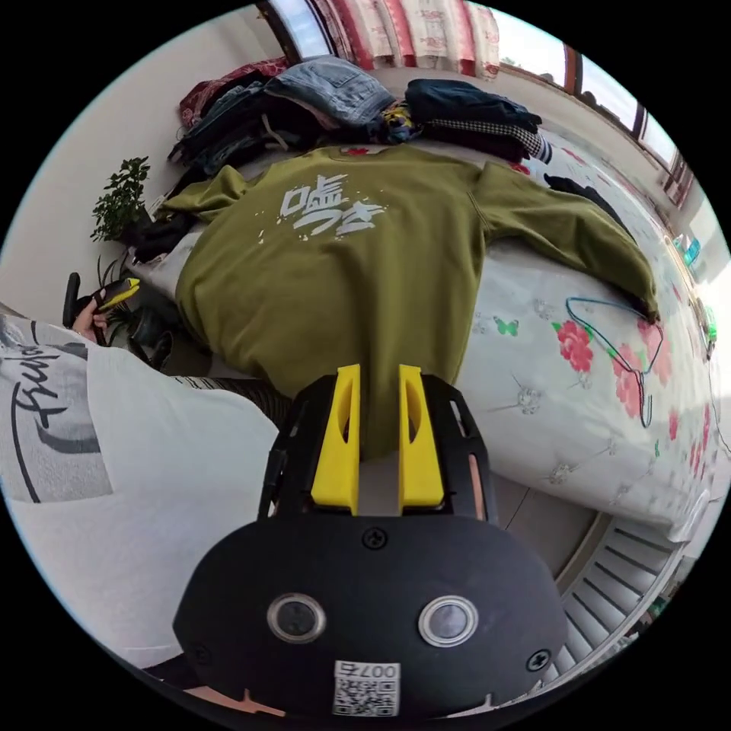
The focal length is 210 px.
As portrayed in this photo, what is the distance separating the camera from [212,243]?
0.364 metres

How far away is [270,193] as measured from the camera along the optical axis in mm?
378

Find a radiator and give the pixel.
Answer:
[632, 563]

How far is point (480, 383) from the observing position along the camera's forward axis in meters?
0.231

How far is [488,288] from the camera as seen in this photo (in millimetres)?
259

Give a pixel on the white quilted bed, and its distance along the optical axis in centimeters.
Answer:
(548, 396), 21.2 centimeters

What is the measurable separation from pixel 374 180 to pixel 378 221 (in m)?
0.159

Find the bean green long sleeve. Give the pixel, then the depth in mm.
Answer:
(343, 274), 279 mm

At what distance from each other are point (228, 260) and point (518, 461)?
58.8 cm

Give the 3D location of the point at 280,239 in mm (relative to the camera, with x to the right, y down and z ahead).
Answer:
(-159, -247, 335)

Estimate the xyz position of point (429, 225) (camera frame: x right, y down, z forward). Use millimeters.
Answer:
(97, -226, 275)

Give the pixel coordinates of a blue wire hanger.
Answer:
(632, 343)

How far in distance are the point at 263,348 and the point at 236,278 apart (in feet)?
0.540

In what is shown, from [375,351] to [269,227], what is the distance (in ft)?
1.186

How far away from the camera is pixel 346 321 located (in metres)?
0.263

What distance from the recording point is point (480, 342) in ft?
0.796

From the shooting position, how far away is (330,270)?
288 millimetres

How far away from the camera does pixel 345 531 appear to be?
4.6 cm

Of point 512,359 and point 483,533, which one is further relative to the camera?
point 512,359

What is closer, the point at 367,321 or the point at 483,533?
the point at 483,533

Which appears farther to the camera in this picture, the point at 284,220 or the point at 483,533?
the point at 284,220
